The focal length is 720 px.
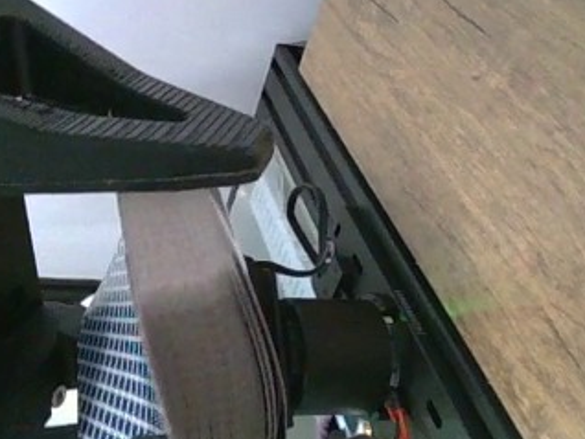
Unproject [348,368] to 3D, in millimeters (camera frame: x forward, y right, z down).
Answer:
(368, 28, 76)

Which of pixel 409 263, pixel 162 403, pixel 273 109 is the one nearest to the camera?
pixel 162 403

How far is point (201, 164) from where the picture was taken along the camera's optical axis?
115 mm

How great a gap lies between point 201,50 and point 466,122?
0.296 metres

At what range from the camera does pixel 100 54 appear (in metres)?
0.141

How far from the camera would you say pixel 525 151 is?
1.060 feet

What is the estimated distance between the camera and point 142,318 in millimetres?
87

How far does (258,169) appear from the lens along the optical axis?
118 millimetres

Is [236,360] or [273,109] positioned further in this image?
[273,109]

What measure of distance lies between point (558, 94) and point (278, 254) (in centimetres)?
30.2

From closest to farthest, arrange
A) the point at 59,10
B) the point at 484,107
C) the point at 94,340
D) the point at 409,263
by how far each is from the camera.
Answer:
the point at 94,340 → the point at 484,107 → the point at 409,263 → the point at 59,10

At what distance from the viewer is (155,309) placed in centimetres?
8.8

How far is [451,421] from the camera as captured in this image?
0.343m

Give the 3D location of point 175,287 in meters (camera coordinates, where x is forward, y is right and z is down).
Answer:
(0.090, -0.015, 0.009)

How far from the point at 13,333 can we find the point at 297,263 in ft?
1.191

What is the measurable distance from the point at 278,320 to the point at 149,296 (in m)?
0.284

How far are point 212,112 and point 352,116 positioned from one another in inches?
14.03

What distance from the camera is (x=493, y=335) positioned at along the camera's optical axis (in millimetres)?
335

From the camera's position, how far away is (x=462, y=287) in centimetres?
35.9

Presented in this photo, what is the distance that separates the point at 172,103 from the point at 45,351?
75mm

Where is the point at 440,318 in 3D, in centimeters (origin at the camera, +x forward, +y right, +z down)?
(37.2, 7.5, 5.1)

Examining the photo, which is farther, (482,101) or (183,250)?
(482,101)

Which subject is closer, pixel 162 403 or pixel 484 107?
pixel 162 403
